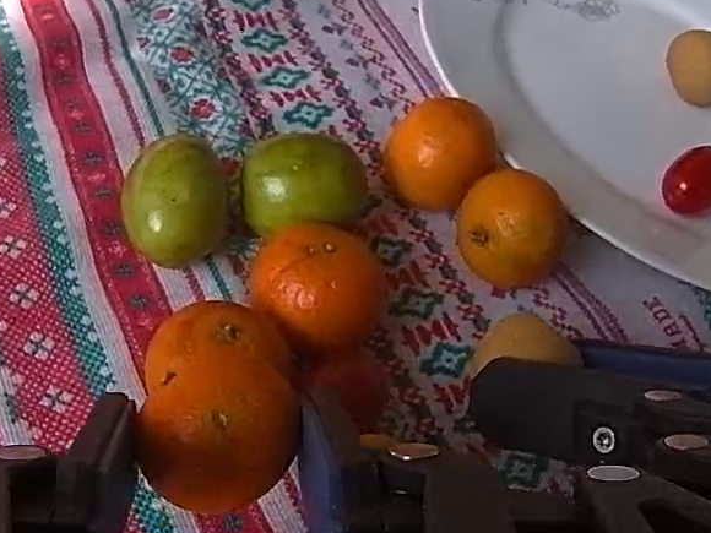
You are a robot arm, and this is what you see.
Input: camera fixed. does the orange at <513, 223> move left or right to get centred horizontally?
A: left B: right
Output: A
Input: In terms of width, is the orange at <513, 223> larger than 0.06 m?
A: No B: Yes
Output: A
